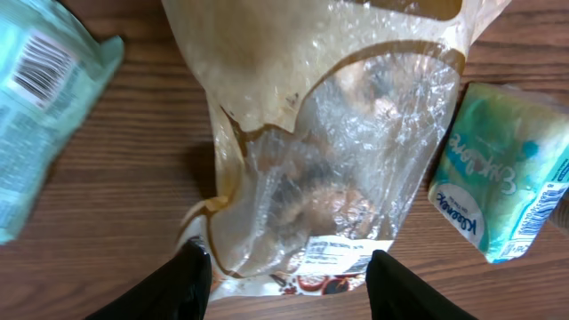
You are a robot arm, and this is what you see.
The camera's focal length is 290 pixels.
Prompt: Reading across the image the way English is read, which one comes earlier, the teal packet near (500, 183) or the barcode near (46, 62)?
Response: the barcode

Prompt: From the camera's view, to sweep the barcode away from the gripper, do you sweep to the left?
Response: yes

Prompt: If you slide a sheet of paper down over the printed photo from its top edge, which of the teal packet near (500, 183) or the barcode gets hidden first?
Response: the barcode

